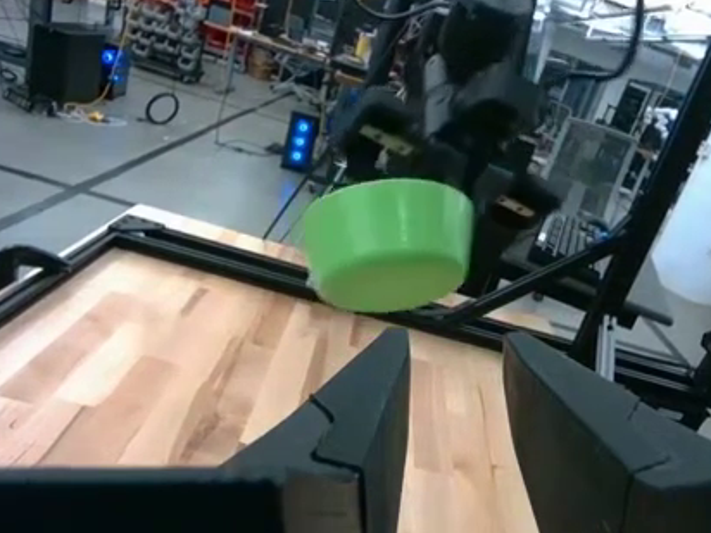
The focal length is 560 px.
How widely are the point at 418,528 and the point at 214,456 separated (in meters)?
0.149

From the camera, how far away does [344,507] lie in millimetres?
52

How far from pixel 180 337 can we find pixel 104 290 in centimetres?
8.3

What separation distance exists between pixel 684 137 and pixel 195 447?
1.622 feet

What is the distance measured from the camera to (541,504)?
8.4cm

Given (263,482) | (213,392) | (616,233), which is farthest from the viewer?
(616,233)

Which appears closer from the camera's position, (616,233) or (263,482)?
(263,482)

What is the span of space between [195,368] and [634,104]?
1.647 metres

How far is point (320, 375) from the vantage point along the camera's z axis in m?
0.488

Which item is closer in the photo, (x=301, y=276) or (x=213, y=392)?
(x=213, y=392)

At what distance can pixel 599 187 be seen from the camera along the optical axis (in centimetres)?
141.2

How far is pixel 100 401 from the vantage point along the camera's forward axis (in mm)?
404

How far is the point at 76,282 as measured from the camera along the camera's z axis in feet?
1.640

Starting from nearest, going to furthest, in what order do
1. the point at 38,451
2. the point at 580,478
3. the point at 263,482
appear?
the point at 263,482, the point at 580,478, the point at 38,451

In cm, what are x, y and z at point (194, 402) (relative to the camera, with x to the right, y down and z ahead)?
(-11.7, 10.0, 42.5)

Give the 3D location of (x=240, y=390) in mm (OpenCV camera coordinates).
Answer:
(-88, 96, 447)

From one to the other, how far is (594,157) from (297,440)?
1.498 meters

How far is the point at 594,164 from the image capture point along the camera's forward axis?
4.586 ft

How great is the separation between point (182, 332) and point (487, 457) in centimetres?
27.8

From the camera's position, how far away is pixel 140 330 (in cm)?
47.3

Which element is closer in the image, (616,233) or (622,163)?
(616,233)

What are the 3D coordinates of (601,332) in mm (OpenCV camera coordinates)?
(271, 72, 594)

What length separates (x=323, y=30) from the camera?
1354 millimetres
